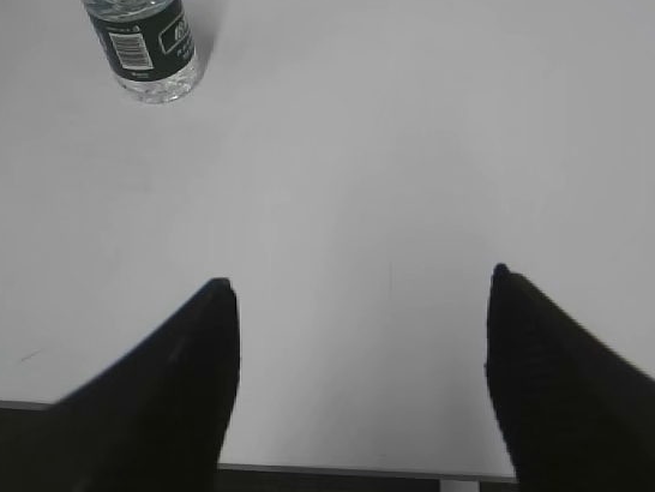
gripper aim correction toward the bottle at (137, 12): Left 5.4 inches, up 0.6 inches.
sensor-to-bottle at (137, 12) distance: 14.6 inches.
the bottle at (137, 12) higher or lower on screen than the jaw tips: Higher.
